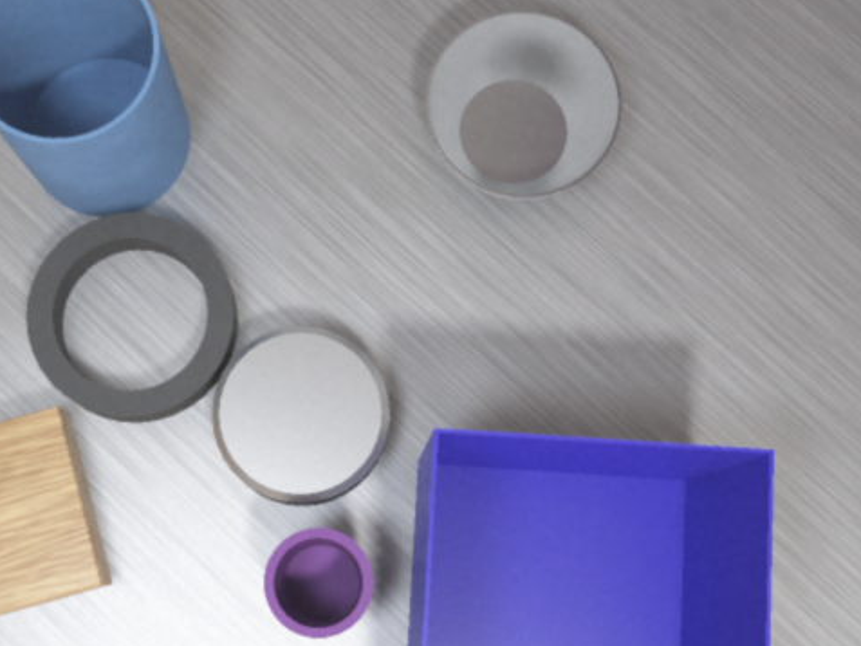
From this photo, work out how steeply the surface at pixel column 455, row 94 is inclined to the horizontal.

approx. 60 degrees

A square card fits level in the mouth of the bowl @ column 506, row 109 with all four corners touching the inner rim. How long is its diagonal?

approx. 9.1 cm

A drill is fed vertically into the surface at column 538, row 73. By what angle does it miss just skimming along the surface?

approx. 32 degrees

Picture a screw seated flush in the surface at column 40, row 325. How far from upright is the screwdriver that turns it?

approx. 0 degrees

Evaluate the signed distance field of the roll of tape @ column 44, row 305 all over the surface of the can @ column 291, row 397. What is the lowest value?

approx. 0.4 cm

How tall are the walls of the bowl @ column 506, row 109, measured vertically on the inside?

approx. 4.1 cm

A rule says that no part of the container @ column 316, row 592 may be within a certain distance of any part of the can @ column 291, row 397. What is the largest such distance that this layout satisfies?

approx. 1.5 cm

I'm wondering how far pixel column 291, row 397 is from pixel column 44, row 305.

approx. 13.1 cm

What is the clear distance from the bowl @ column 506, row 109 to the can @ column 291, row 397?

approx. 9.5 cm

